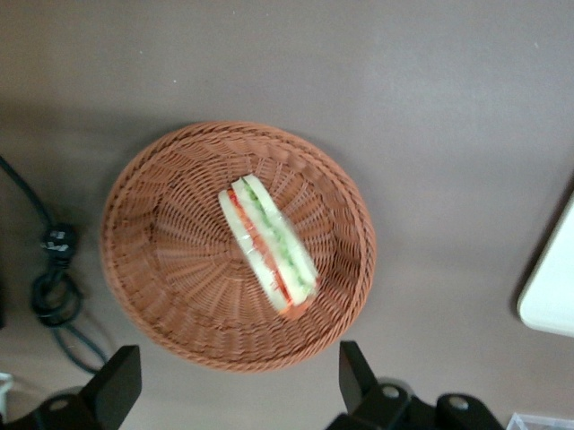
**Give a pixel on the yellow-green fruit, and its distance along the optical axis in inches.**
no yellow-green fruit visible

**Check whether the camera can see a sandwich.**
yes

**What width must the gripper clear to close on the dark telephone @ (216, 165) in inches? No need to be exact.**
not in this picture

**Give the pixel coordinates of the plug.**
(56, 269)

